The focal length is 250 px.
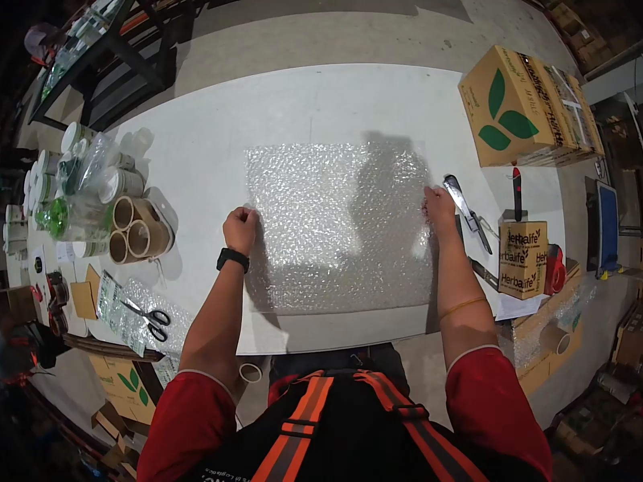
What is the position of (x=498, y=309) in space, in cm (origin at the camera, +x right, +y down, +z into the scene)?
(50.4, 19.9, 55.4)

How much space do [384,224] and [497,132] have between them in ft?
1.22

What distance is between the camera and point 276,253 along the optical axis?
555 mm

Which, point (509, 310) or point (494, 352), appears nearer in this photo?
point (494, 352)

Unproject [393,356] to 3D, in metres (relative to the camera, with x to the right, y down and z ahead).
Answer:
(0.209, 0.345, 0.652)

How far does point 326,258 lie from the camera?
54.7 cm

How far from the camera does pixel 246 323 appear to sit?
0.58 metres

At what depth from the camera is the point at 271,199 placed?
0.55m

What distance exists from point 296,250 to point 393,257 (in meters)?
0.22

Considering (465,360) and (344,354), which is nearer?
(465,360)

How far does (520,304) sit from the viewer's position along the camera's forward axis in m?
0.54

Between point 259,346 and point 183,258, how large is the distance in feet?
0.99

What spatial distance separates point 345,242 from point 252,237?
8.03 inches

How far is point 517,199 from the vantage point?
546 mm

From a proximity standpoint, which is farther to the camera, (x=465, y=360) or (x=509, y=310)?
(x=509, y=310)

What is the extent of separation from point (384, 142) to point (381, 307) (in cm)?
39.9

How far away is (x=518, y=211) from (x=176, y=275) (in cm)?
98.5

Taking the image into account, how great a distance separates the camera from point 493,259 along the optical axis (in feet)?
1.81

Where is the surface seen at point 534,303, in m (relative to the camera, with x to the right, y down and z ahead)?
(0.678, 0.201, 0.551)

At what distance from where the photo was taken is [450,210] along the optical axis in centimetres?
45.9

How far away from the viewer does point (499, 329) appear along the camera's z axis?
66.6 centimetres
